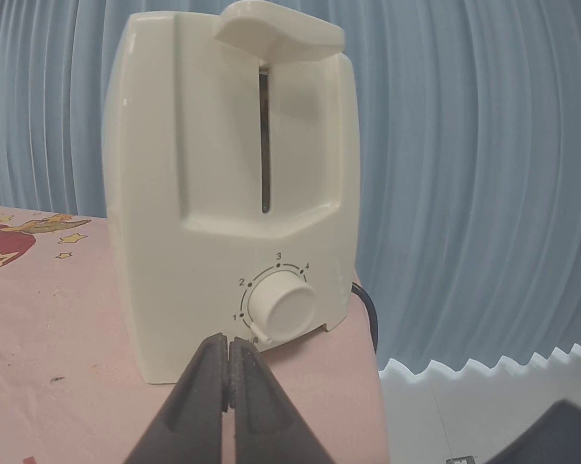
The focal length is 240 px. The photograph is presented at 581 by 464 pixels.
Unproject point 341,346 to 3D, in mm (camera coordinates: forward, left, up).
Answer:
(138, -32, -66)

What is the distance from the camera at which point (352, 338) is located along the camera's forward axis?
0.14 metres

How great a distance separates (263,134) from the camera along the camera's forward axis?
0.313 ft

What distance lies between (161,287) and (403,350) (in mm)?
1146

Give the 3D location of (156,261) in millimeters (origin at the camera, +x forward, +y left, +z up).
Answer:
(80, 48, -12)

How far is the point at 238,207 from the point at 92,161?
1.15m

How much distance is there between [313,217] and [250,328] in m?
0.06

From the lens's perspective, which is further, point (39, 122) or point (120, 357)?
point (39, 122)

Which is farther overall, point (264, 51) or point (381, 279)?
point (381, 279)

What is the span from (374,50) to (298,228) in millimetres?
803

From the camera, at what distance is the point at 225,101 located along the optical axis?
83 mm

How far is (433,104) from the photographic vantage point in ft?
2.17

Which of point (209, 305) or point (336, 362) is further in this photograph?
point (336, 362)

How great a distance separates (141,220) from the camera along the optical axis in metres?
0.07

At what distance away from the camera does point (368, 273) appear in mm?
891

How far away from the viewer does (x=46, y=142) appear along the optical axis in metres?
0.78

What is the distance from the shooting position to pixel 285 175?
0.11 meters

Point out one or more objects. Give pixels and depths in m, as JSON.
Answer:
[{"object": "dial", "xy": [279, 304], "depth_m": 0.099}]
